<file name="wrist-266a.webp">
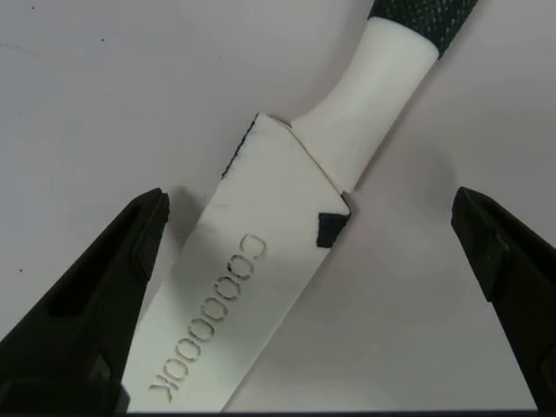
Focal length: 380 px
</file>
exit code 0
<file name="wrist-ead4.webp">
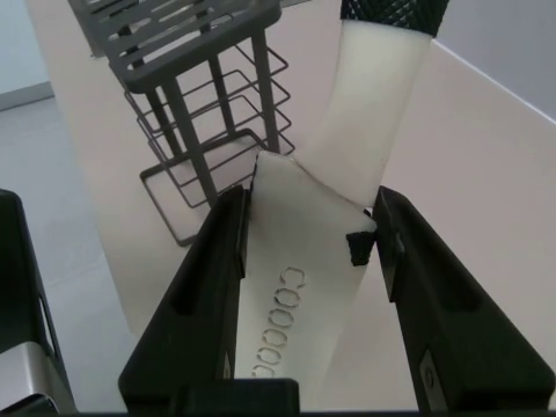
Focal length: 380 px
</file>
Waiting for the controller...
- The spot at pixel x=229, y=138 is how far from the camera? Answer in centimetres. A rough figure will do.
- 43 cm
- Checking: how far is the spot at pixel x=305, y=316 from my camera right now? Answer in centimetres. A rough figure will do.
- 13 cm
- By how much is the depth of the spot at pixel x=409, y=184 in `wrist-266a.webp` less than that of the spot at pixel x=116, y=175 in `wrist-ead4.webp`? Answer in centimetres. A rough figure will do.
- 30 cm
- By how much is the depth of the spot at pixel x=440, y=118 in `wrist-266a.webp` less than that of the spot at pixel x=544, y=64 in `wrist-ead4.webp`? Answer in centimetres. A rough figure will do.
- 32 cm
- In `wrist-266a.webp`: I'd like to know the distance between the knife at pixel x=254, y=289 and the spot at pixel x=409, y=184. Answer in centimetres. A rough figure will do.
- 7 cm
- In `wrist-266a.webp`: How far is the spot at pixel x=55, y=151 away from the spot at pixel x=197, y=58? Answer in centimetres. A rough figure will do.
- 6 cm
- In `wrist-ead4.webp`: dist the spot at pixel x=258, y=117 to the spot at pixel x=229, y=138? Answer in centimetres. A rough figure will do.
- 5 cm
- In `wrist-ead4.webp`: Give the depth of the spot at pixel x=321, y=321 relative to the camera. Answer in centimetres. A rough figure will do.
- 13 cm
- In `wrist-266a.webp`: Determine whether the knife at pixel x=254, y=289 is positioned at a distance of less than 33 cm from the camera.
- Yes
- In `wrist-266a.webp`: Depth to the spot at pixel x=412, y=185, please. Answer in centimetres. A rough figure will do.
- 13 cm
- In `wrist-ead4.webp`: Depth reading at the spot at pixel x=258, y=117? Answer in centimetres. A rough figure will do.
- 45 cm
